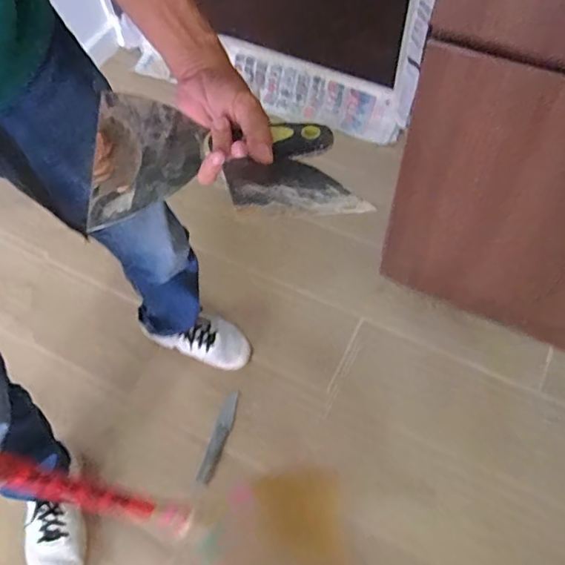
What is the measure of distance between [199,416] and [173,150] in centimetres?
77.3

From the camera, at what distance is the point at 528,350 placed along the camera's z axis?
113.0 centimetres

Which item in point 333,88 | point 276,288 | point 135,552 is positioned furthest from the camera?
point 333,88

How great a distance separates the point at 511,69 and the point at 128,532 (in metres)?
1.05

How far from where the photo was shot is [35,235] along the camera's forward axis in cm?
128.5

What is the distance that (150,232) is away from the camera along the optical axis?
70.7 cm

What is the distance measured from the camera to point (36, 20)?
478 millimetres

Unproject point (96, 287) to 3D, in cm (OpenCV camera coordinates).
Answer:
(-47.1, 1.2, 125.5)

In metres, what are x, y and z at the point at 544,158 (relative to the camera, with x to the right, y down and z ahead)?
(0.364, -0.173, 0.691)

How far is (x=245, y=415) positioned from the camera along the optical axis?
1.08 meters

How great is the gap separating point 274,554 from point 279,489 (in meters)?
0.12

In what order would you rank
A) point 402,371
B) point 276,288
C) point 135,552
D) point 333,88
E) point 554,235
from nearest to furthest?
1. point 554,235
2. point 135,552
3. point 402,371
4. point 276,288
5. point 333,88

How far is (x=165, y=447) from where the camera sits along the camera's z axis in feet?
3.49

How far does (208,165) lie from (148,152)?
0.07 m

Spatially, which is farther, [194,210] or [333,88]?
[333,88]

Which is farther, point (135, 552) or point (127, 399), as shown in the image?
point (127, 399)

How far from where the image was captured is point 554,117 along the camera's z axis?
659 millimetres

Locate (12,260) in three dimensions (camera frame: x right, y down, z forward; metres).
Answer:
(-0.679, -0.055, 1.252)

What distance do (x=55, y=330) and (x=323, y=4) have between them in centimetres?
106.5

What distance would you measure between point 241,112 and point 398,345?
847mm

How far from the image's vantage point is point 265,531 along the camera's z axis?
3.254 feet

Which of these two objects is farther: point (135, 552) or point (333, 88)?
point (333, 88)

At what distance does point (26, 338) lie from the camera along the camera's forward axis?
117.6cm
